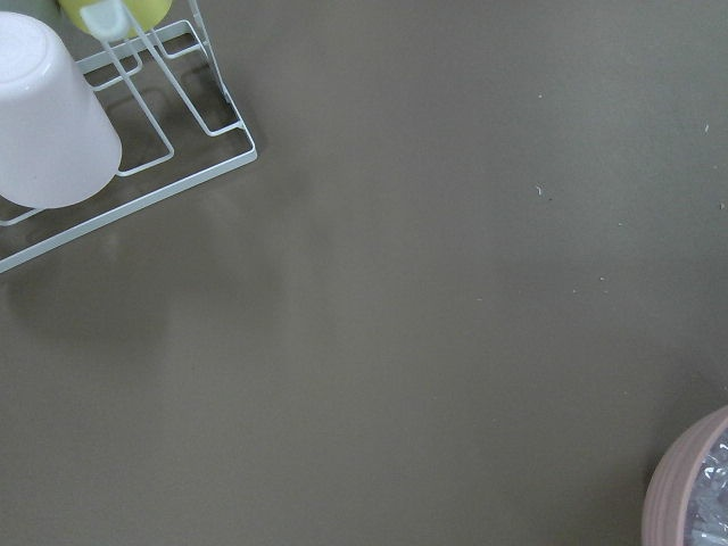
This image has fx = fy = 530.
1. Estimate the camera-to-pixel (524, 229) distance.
roughly 16.3 in
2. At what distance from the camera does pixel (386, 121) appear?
roughly 16.9 in
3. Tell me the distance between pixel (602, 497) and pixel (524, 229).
roughly 7.9 in
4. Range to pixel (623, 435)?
roughly 14.9 in
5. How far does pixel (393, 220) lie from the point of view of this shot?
roughly 16.1 in
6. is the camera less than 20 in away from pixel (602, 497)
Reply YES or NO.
YES
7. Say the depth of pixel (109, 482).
roughly 13.7 in
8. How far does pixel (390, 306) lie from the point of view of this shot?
roughly 15.4 in
